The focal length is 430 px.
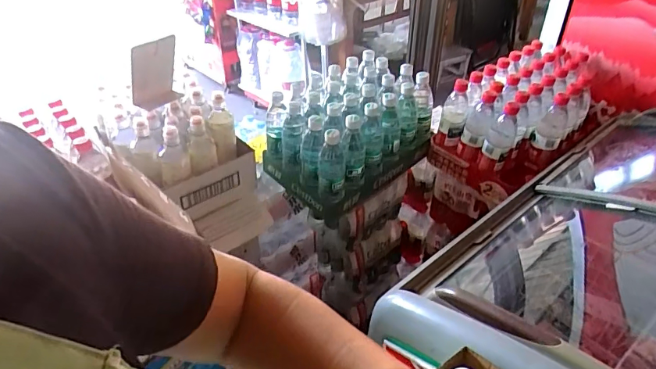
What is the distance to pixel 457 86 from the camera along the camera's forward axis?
110.7 centimetres

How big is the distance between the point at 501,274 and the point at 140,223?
87.5cm

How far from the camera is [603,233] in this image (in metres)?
1.01

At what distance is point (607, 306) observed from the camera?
1013mm

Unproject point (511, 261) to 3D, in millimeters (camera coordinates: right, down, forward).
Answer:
(416, 174, 981)

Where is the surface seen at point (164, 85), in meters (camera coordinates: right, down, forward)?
(-0.414, -0.250, 1.097)

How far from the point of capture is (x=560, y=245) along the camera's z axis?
1.33 metres

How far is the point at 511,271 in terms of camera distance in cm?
98.5

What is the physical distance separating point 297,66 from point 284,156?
188.4 centimetres

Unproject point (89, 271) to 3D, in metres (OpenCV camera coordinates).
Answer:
(-0.111, 0.041, 0.202)

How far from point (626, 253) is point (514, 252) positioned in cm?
38.9

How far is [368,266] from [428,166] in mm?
398

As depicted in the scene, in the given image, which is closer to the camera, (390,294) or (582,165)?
(390,294)

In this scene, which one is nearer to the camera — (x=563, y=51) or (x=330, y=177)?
(x=330, y=177)

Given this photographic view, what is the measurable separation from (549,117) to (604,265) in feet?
1.28

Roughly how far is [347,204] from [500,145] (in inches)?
16.49

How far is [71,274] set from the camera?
191 mm

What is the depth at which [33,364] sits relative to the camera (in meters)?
0.16

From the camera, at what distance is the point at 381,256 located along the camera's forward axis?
142.5 centimetres

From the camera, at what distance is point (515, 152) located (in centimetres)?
114.3

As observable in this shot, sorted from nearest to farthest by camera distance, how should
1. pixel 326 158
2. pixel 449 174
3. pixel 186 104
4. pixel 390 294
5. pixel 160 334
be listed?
pixel 160 334
pixel 390 294
pixel 326 158
pixel 186 104
pixel 449 174

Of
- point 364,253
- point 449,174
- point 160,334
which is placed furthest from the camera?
point 364,253

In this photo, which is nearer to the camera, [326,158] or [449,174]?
[326,158]
